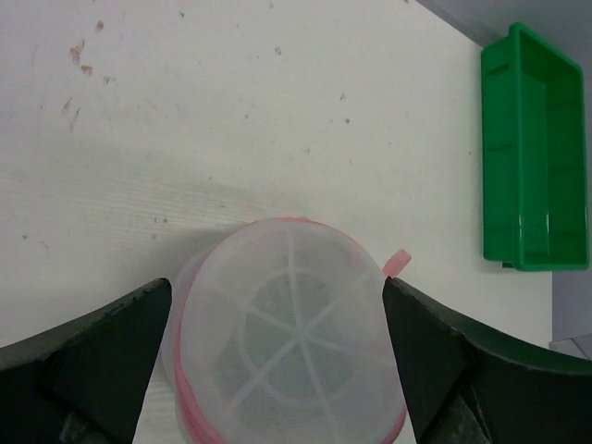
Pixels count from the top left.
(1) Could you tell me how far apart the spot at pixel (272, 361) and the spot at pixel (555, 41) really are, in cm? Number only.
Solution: 70.6
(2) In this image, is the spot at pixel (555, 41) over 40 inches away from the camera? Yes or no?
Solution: no
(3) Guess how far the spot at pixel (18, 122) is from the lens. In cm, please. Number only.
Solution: 24.9
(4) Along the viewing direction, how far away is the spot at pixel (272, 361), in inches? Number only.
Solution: 8.8
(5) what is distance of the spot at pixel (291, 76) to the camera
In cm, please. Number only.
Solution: 37.8
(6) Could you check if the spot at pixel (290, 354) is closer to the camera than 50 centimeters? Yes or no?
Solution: yes
